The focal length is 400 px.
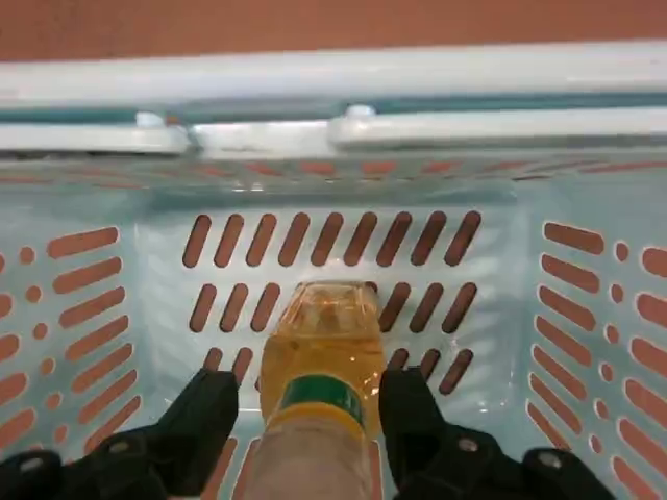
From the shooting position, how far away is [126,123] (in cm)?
8.6

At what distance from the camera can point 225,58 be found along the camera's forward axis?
0.254ft

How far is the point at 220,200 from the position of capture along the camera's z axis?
26.3 cm

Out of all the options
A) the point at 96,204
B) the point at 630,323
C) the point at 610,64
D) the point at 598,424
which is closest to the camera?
the point at 610,64

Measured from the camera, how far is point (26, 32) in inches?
9.84

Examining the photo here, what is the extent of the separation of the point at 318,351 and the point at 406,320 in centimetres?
11.3

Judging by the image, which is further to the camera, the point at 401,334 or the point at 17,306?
the point at 401,334

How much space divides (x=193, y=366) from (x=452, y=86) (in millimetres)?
273

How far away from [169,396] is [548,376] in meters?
0.258

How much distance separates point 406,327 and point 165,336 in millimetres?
171

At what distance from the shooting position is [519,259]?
259mm

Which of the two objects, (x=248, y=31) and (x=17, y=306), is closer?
(x=17, y=306)

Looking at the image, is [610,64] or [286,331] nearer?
[610,64]

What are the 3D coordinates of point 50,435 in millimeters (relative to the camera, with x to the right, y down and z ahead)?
(-146, 93, 204)

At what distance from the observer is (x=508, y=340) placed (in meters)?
0.273

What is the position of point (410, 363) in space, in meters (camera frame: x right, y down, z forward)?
(0.051, 0.076, 0.282)

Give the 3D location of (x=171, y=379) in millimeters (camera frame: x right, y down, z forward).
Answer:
(-121, 92, 294)

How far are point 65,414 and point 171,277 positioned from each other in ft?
0.324

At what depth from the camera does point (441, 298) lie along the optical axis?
270mm

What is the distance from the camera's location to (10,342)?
18.3 centimetres

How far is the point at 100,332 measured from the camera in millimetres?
238

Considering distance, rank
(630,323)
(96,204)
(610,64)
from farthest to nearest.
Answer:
(96,204) → (630,323) → (610,64)

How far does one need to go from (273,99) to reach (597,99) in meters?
0.062
